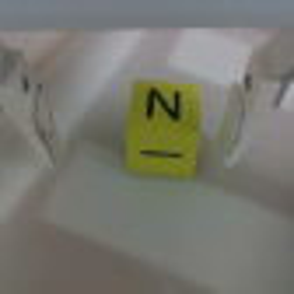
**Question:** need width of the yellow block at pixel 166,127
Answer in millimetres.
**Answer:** 31

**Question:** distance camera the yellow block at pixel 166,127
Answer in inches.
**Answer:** 6.4

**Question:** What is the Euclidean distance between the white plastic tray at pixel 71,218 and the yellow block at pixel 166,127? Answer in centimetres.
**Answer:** 6.0

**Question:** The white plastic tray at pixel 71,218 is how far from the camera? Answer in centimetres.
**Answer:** 16.9

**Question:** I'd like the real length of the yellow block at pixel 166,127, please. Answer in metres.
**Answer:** 0.044

